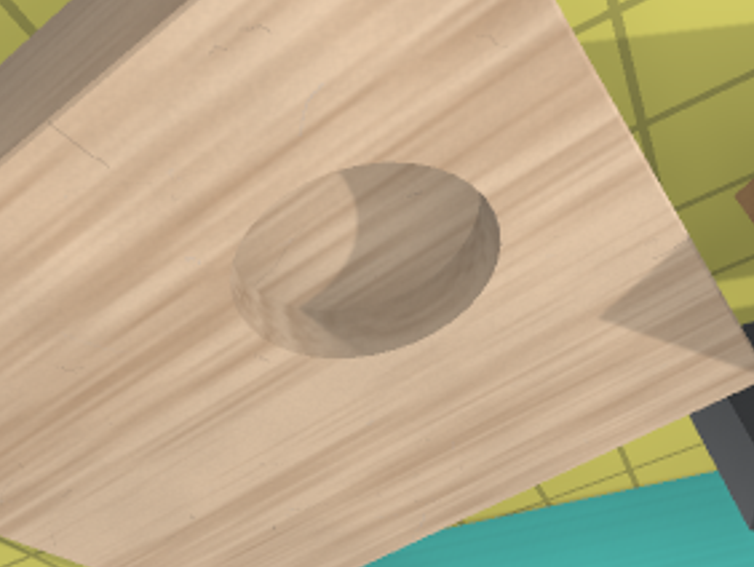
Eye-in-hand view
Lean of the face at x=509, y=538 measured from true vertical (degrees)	0
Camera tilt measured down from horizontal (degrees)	42
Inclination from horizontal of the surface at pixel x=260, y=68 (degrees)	0
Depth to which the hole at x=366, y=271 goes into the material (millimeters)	10
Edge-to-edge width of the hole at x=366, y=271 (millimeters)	38
